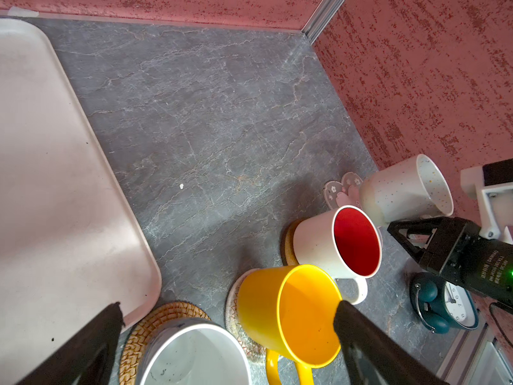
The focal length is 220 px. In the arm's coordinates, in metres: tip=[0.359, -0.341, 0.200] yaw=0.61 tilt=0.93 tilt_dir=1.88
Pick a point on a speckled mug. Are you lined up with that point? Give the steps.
Speckled mug: pixel (402, 192)
Where the gripper would land if lowered straight down: (167, 300)
Error right in the image ≈ 0.299 m
Error up in the image ≈ 0.126 m
Image right, in the arm's axes = (cos(yaw), sin(yaw)) = (cos(0.61), sin(0.61)) = (0.820, 0.573)
Image up, in the arm's axes = (-sin(yaw), cos(yaw)) = (-0.573, 0.820)
Move = error right × image right + error up × image up = 0.299 × (0.820, 0.573) + 0.126 × (-0.573, 0.820) = (0.173, 0.275) m
Target = tip + move = (0.359, -0.341) + (0.173, 0.275) = (0.532, -0.066) m
Distance to move = √(0.173² + 0.275²) = 0.325 m
Lined up (within 0.02 m)? 0.325 ≥ 0.02, so no
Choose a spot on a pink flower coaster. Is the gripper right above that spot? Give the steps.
Pink flower coaster: pixel (337, 193)
Where the gripper would land if lowered straight down: (167, 300)
Error right in the image ≈ 0.304 m
Error up in the image ≈ 0.168 m
Image right, in the arm's axes = (cos(yaw), sin(yaw)) = (cos(0.61), sin(0.61)) = (0.820, 0.573)
Image up, in the arm's axes = (-sin(yaw), cos(yaw)) = (-0.573, 0.820)
Move = error right × image right + error up × image up = 0.304 × (0.820, 0.573) + 0.168 × (-0.573, 0.820) = (0.153, 0.312) m
Target = tip + move = (0.359, -0.341) + (0.153, 0.312) = (0.512, -0.029) m
Distance to move = √(0.153² + 0.312²) = 0.347 m
Lined up (within 0.02 m)? 0.347 ≥ 0.02, so no
